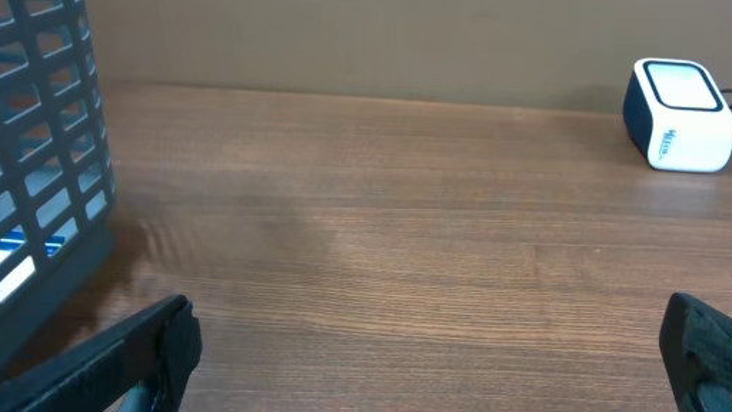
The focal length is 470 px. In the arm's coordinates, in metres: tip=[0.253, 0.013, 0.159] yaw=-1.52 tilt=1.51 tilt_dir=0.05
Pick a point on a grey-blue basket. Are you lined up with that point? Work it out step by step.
Grey-blue basket: at (45, 185)
Spot straight below the gripper: below the image
Offset right in the image ~ -0.216 m
Offset up in the image ~ 0.154 m
Image right, in the arm's axes = (cos(yaw), sin(yaw)) = (cos(-1.52), sin(-1.52)) = (0.051, -0.999)
Image up, in the arm's axes = (-sin(yaw), cos(yaw)) = (0.999, 0.051)
Move = offset right * image right + offset up * image up = -0.216 * (0.051, -0.999) + 0.154 * (0.999, 0.051) = (0.143, 0.224) m
Goal = tip + move = (0.253, 0.013) + (0.143, 0.224) = (0.396, 0.237) m
Distance to move = sqrt(0.143**2 + 0.224**2) = 0.266 m
Lined up (within 0.02 m)? 0.266 >= 0.02, so no
